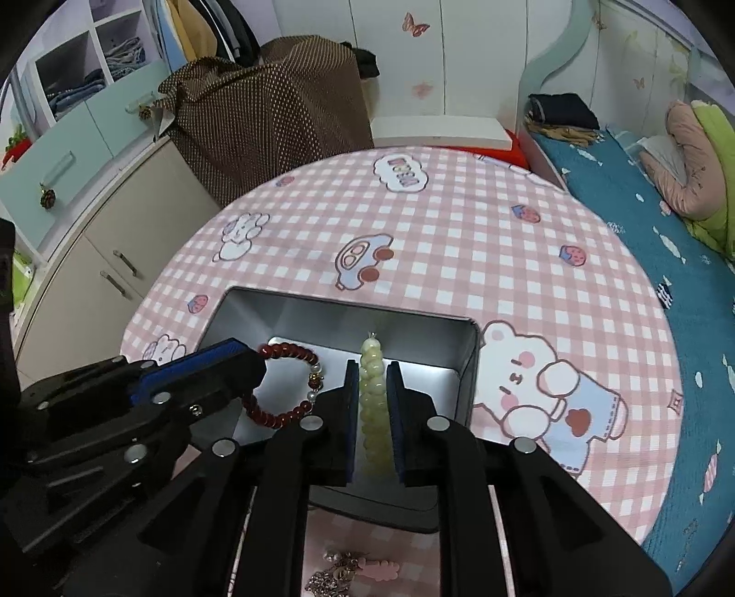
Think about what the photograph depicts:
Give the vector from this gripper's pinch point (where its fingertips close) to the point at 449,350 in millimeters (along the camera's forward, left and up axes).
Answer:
(22, -44, 8)

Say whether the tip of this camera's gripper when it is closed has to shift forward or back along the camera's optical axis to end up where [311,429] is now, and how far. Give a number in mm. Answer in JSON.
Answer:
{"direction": "back", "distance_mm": 54}

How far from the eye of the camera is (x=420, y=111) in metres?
1.165

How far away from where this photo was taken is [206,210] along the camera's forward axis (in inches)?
34.34

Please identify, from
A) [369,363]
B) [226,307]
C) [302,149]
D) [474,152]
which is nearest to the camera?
[369,363]

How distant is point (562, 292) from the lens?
0.192 m

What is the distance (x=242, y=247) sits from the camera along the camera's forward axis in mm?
283

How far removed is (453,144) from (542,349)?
111.8 centimetres

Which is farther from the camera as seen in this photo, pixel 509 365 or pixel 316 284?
pixel 316 284

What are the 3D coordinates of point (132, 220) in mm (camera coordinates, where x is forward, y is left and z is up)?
(568, 656, 219)

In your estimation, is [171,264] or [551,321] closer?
[551,321]

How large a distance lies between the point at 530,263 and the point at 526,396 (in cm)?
11.6

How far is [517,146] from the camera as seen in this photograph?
1023mm

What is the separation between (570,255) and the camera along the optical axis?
0.691 ft

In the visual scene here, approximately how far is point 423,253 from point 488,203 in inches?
4.01

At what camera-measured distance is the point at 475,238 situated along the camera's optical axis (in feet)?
0.782

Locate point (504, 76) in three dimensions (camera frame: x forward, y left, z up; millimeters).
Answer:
(898, -642, 1039)

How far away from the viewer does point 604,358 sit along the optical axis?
154mm

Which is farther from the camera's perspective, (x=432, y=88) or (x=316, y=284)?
(x=432, y=88)

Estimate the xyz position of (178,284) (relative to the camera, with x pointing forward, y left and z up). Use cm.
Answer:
(27.2, 21.5, 1.6)

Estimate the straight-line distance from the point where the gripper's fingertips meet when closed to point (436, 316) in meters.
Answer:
0.042

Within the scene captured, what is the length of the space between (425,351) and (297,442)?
4.11 inches

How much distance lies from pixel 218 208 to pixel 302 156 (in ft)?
1.517

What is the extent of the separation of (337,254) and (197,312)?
15.0 cm

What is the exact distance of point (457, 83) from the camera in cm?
99.8

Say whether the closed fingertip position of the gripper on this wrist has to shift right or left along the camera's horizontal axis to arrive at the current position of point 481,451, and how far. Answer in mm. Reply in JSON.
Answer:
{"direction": "right", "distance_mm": 32}

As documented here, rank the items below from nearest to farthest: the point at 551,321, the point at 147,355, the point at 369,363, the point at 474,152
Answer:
the point at 369,363
the point at 551,321
the point at 147,355
the point at 474,152
